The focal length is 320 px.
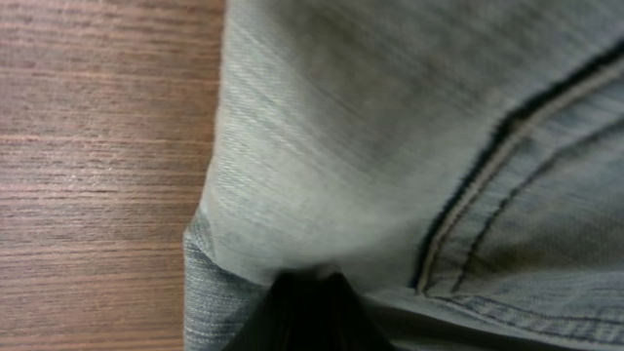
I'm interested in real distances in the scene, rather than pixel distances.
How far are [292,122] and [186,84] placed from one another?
25 mm

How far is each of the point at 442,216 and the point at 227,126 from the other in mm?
64

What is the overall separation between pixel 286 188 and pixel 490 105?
0.054 m

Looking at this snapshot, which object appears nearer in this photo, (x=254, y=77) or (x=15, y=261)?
(x=254, y=77)

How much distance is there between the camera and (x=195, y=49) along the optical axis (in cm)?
6.6

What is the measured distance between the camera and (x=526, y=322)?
0.117 meters

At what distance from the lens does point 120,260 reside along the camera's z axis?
0.094m

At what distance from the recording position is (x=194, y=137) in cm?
7.7

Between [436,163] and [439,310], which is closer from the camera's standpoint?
[436,163]

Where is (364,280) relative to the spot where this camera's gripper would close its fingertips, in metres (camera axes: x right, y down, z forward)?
(0.017, -0.001, 0.003)

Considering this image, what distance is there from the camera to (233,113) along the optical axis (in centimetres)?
7.3

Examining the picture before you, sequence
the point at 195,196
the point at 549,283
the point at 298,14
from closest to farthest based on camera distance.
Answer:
the point at 298,14, the point at 195,196, the point at 549,283

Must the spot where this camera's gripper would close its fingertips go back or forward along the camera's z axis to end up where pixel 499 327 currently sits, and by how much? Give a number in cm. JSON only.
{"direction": "forward", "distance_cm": 2.2}

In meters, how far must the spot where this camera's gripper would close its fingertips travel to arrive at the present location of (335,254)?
0.014

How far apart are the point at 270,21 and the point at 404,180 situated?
1.95 inches

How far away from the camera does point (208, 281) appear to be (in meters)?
0.095

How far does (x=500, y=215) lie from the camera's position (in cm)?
9.2

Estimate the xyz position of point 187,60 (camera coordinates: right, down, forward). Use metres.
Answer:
(-0.027, -0.025, 0.067)

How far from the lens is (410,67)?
0.069 meters

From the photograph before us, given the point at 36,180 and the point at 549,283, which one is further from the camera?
the point at 549,283

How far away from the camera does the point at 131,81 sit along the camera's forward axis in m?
0.068

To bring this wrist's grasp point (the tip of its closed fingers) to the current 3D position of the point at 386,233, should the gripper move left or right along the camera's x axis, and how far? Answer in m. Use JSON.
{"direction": "right", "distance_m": 0.022}

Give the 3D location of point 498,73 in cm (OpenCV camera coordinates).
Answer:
(4.3, -2.4, 7.2)

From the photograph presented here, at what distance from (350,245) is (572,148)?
6.4cm

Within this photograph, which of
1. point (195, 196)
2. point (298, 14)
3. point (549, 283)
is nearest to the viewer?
point (298, 14)

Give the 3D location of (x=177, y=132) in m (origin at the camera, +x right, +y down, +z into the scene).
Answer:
(-0.032, -0.011, 0.075)
